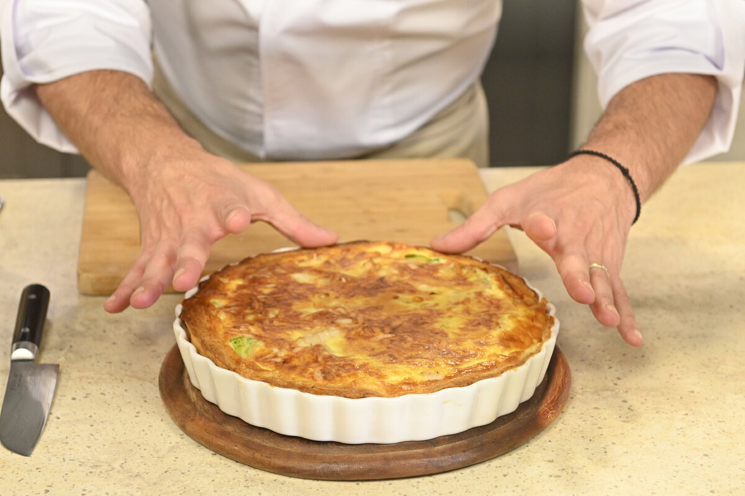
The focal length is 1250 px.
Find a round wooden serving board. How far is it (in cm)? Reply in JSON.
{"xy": [355, 455], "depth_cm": 78.2}
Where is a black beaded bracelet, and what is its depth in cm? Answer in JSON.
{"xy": [623, 172], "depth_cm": 96.1}
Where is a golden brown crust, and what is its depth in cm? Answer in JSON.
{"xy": [365, 319], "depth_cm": 85.3}
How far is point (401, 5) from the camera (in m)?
1.14
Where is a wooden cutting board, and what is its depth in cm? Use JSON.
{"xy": [319, 200], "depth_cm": 114.6}
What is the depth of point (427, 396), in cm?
77.3
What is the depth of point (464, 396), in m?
0.78
